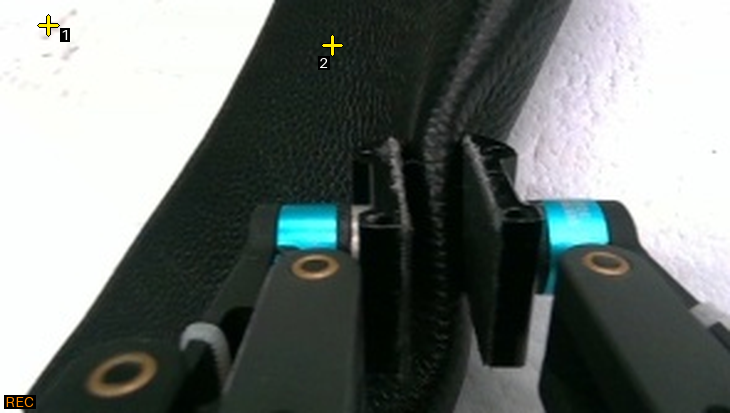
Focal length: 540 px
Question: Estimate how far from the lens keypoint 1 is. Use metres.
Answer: roughly 0.26 m

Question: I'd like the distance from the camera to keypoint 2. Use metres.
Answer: roughly 0.14 m

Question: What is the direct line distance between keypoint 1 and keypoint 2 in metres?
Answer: roughly 0.19 m

